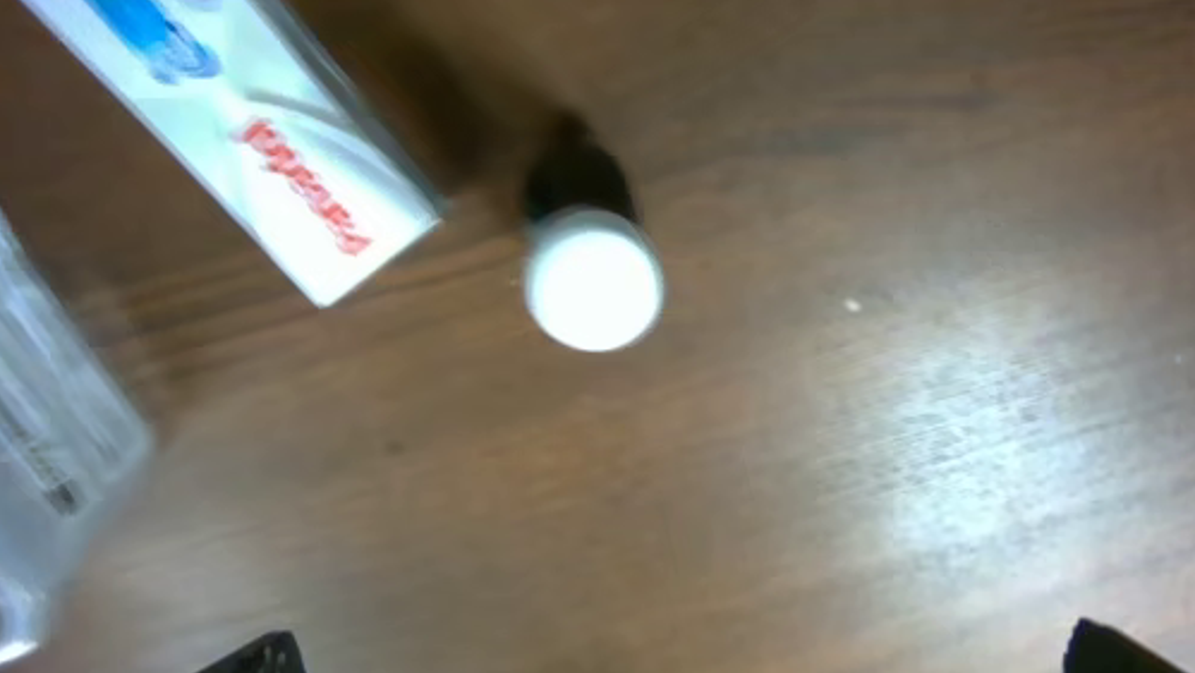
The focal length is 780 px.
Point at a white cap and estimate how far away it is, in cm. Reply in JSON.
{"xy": [592, 271], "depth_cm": 17.1}
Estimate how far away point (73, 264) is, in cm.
26.5
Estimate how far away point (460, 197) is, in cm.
27.1
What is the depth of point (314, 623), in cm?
33.5
